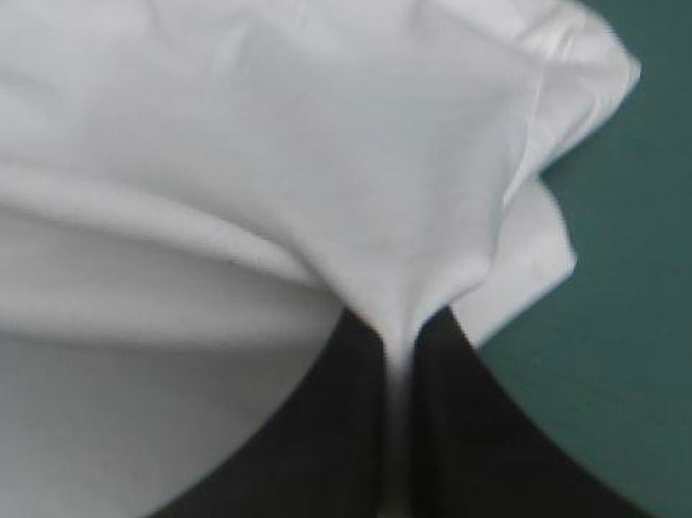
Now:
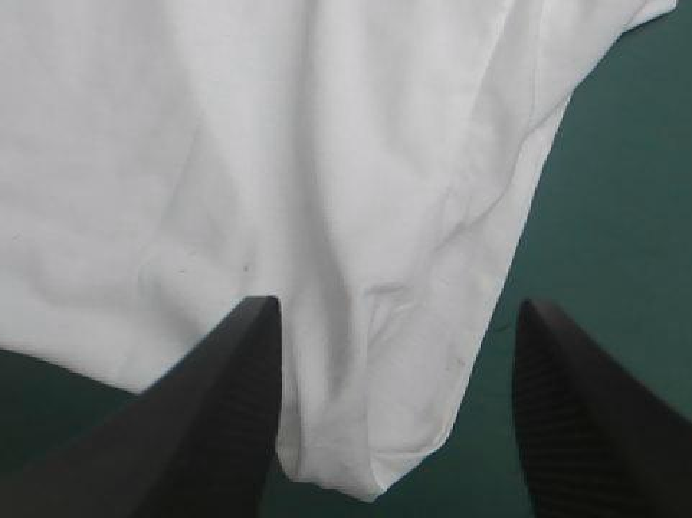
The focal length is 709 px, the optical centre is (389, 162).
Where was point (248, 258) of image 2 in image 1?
out of view
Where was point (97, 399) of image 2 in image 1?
out of view
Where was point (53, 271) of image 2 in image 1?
out of view
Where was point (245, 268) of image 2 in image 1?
out of view
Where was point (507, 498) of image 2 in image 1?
out of view
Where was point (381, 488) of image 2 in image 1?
out of view
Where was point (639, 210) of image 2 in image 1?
out of view
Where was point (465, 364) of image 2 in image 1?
out of view
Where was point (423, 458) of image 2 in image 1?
out of view
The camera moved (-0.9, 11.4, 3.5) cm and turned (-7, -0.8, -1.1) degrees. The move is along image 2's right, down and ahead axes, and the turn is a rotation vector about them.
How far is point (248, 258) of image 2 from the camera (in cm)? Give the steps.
Same point in image 1: out of view, so can't triangulate
Estimated depth ≈ 28.7 cm
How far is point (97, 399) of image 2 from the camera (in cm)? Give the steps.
Same point in image 1: out of view, so can't triangulate
Estimated depth ≈ 28.8 cm
